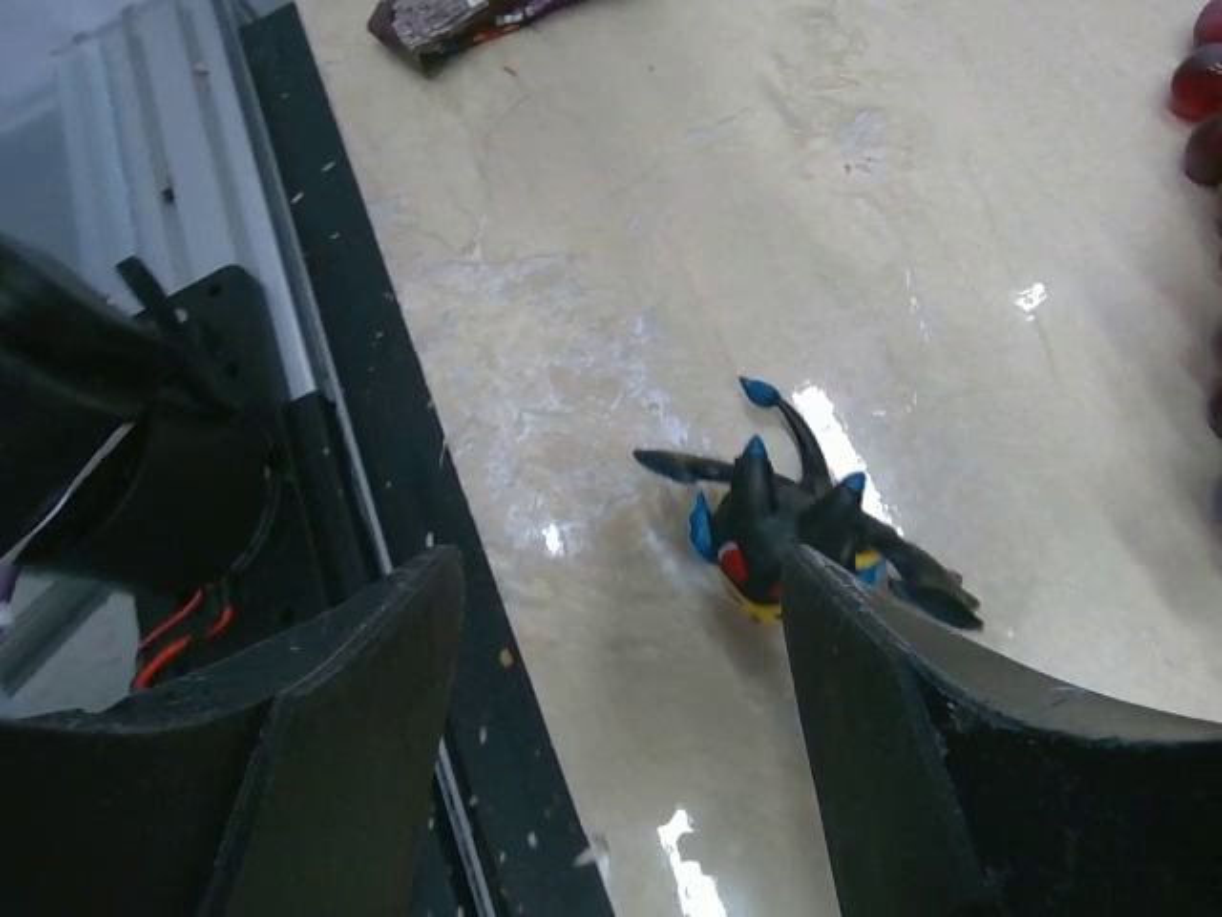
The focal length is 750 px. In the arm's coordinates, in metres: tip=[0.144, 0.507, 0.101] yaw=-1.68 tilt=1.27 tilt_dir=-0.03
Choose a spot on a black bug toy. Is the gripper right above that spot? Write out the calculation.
Black bug toy: at (793, 526)
Spot straight below the gripper: (688, 631)
Offset right in the image ~ 0.034 m
Offset up in the image ~ 0.012 m
Image right, in the arm's axes = (cos(yaw), sin(yaw)) = (cos(-1.68), sin(-1.68)) = (-0.109, -0.994)
Image up, in the arm's axes = (-sin(yaw), cos(yaw)) = (0.994, -0.109)
Move = offset right * image right + offset up * image up = 0.034 * (-0.109, -0.994) + 0.012 * (0.994, -0.109) = (0.008, -0.035) m
New position = tip + move = (0.144, 0.507) + (0.008, -0.035) = (0.152, 0.472) m
Length of the move = sqrt(0.008**2 + (-0.035)**2) = 0.036 m
Lined up (within 0.02 m)? 0.036 >= 0.02, so no
